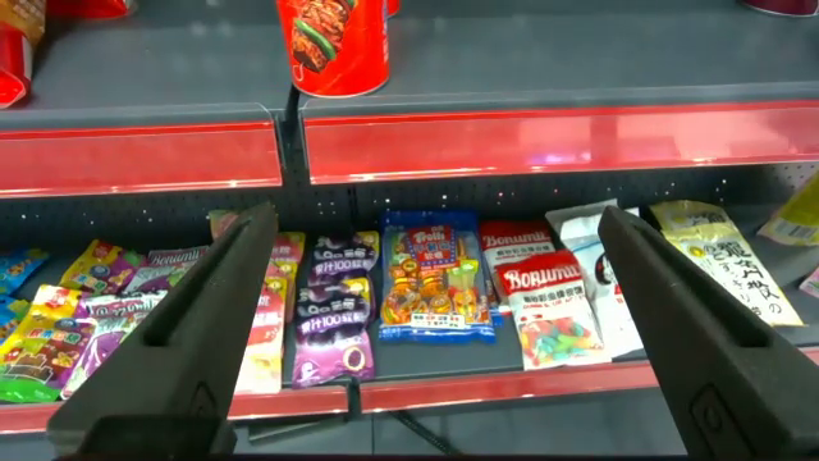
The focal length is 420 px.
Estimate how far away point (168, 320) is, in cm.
8.2
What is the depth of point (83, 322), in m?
0.61
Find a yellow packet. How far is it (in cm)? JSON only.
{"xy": [712, 243], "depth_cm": 67.5}
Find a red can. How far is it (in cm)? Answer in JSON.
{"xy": [334, 30], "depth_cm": 22.7}
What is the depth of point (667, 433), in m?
0.90
